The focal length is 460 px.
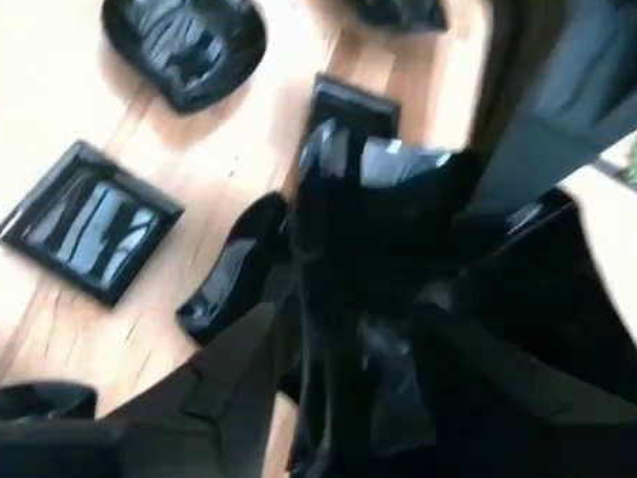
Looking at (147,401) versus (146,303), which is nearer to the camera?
(147,401)

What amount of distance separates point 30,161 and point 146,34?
90 millimetres

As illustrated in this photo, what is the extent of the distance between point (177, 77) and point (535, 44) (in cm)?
19.3

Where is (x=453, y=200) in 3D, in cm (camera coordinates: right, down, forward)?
(3.6, -1.0, 12.5)

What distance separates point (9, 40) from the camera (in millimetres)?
238

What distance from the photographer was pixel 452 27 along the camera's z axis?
0.37m

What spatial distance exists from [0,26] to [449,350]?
0.28 meters

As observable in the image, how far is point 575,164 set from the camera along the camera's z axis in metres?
0.12

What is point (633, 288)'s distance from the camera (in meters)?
0.38

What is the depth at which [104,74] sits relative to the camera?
0.25m

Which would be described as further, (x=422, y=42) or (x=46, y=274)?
(x=422, y=42)

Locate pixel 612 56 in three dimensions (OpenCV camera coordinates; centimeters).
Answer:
(6.2, -3.9, 9.9)

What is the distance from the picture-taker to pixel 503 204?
12.4cm

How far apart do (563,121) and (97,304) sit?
212 mm

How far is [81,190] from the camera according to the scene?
0.22m

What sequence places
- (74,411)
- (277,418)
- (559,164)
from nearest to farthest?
(559,164)
(74,411)
(277,418)

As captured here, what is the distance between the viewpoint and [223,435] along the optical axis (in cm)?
6.0
